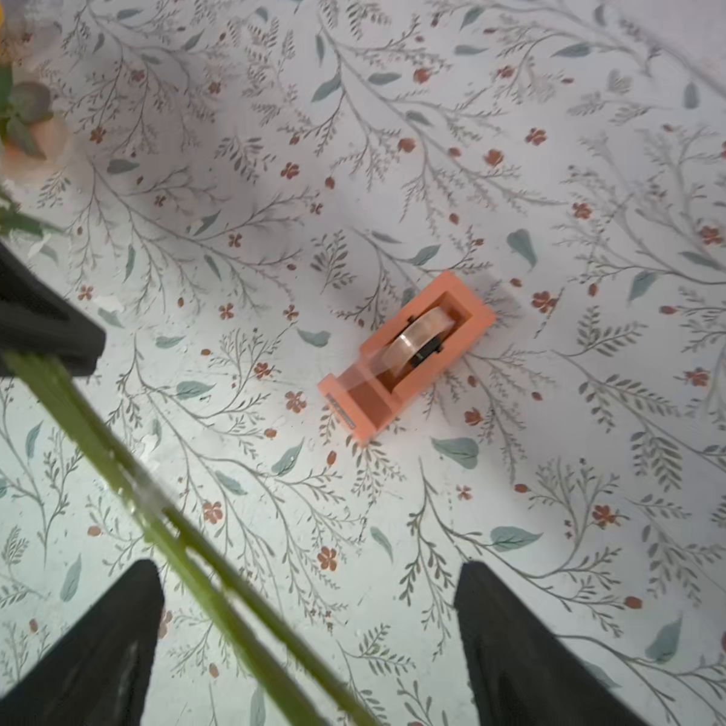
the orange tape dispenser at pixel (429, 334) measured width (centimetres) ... 5
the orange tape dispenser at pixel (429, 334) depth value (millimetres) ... 241
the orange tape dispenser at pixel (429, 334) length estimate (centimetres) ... 11
